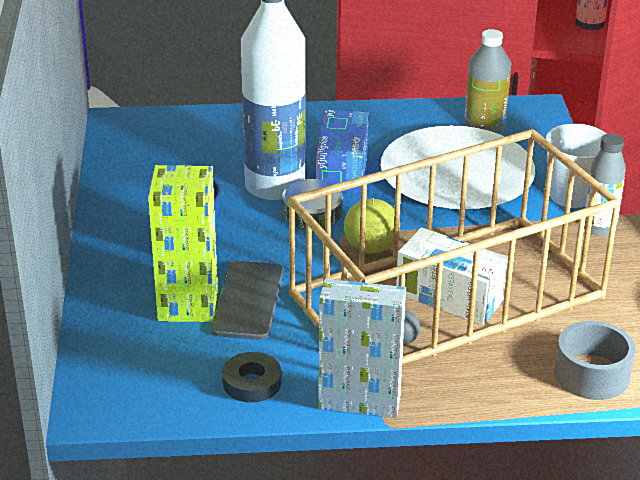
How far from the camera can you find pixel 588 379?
167.9cm

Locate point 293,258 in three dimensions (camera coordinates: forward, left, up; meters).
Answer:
(1.818, 0.034, -0.024)

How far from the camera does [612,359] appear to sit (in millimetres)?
1750

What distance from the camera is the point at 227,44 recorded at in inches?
173.97

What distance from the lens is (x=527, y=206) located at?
202.8 centimetres

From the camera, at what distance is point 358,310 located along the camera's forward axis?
1.583 metres

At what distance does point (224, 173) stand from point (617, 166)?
0.571 meters

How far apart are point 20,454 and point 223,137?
1086 millimetres

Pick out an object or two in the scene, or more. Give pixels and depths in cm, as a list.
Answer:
- box [342, 147]: 202.4 cm

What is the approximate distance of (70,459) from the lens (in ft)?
5.397

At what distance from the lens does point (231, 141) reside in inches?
85.29

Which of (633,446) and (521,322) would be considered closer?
(521,322)

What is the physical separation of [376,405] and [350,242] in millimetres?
317

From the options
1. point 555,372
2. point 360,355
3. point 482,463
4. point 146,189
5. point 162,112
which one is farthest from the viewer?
point 482,463

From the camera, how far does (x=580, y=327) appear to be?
1.733 metres

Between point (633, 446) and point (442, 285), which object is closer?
point (442, 285)

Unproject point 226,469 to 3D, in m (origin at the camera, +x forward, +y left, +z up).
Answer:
(2.914, 0.192, -0.471)

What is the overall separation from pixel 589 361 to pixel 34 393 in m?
0.673
